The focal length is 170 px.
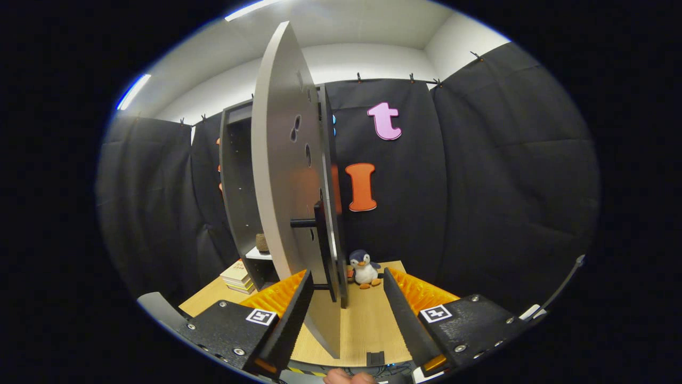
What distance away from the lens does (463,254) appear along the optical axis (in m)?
0.818

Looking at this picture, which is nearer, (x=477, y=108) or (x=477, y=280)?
(x=477, y=108)

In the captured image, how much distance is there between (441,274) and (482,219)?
545 millimetres

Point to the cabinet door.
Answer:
(287, 176)

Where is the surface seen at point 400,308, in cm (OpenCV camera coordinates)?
(3.5, 7.9, 8.5)

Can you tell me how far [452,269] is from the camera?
890 millimetres

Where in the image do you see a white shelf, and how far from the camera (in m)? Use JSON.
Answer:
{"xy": [259, 255], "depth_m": 0.538}

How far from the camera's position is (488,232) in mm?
670

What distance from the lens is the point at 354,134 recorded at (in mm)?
862

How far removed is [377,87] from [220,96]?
1409 mm

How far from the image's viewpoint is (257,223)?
66.9cm

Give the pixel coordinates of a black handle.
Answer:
(318, 224)

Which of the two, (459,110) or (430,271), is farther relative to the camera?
(430,271)

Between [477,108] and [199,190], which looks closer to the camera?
[477,108]

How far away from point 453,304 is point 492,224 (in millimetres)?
912

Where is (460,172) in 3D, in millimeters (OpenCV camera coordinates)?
(647, -171, 822)

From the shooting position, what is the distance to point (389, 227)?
0.913m

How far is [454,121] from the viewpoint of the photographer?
0.774 m

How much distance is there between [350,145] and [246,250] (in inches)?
29.11

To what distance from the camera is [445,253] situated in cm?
94.7
